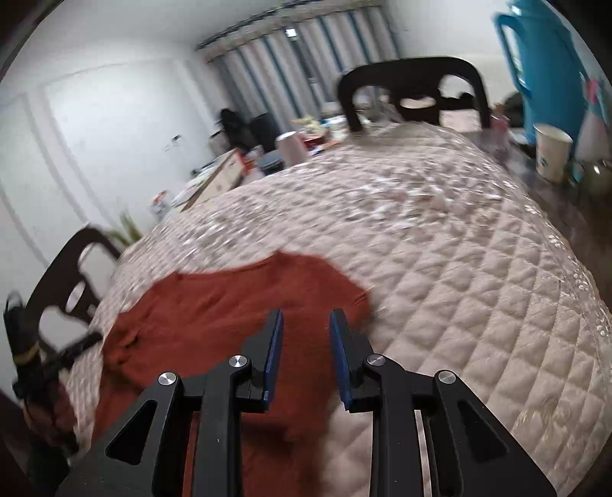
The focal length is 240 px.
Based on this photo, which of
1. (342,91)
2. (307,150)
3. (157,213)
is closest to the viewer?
(342,91)

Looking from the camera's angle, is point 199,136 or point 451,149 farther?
point 199,136

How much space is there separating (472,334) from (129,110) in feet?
8.819

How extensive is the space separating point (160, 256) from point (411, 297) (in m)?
0.478

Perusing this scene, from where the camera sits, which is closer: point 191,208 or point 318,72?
point 191,208

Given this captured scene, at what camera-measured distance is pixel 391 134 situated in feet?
1.377

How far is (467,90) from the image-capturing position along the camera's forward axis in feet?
5.051

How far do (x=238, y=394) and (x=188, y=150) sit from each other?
296.4 centimetres

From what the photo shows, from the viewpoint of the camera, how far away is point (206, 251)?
0.366 metres

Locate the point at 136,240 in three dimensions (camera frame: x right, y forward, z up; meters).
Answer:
(-1.333, 1.525, 0.130)

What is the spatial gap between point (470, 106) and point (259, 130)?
9.891ft

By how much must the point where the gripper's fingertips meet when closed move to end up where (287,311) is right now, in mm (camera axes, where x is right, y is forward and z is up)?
(-15, 54, -7)

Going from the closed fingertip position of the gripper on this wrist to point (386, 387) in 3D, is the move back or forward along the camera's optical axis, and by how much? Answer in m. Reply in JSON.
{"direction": "back", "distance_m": 0.067}

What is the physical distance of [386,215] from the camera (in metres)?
0.264

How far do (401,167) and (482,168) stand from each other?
13.3 cm

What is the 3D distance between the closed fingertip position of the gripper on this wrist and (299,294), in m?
0.078

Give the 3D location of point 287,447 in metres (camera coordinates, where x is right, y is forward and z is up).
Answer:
(-0.011, 0.119, -0.128)

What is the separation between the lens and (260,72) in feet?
9.750

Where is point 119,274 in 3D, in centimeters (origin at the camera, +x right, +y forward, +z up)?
(-49.9, 49.1, -4.8)

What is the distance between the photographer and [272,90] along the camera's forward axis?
3205 millimetres

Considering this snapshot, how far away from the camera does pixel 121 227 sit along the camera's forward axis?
4.596 ft

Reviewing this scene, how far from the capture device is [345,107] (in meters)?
0.440

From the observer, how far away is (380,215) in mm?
268

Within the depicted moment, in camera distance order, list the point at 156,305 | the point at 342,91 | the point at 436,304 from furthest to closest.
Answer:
the point at 342,91 > the point at 156,305 > the point at 436,304

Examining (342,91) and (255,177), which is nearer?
(342,91)

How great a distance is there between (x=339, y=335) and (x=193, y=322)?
0.689 ft

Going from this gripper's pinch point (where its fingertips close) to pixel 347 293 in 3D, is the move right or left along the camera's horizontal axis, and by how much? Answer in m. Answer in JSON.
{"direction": "right", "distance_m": 0.034}
